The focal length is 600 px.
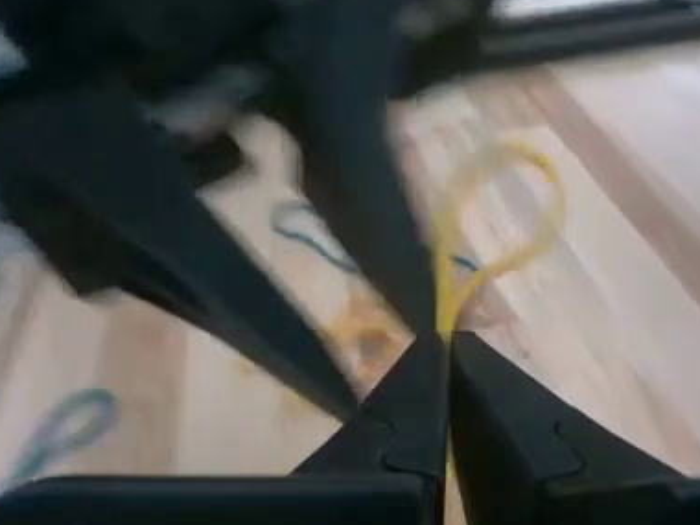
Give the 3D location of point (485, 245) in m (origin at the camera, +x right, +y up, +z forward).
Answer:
(0.080, 0.010, 0.349)

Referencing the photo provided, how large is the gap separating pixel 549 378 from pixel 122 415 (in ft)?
0.66

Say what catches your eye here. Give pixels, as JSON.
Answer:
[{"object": "yellow band", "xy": [507, 220]}]

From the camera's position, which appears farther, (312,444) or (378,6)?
(312,444)

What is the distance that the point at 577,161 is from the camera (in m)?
0.41

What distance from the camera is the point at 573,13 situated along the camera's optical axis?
568mm

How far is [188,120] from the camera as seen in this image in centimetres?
13.7

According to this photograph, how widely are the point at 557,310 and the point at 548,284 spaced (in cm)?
1.9

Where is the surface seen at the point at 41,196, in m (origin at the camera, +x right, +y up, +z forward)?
(-0.056, 0.012, 0.111)

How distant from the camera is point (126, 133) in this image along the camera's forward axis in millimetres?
111

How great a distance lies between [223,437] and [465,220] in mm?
192

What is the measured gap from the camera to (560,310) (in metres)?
0.30

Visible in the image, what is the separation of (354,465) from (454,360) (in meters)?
0.04

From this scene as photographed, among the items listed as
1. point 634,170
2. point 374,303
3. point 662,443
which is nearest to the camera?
point 662,443

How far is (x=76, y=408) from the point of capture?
296 millimetres

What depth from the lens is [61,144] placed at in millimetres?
107

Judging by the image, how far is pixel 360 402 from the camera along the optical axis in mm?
109

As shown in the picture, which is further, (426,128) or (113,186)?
(426,128)
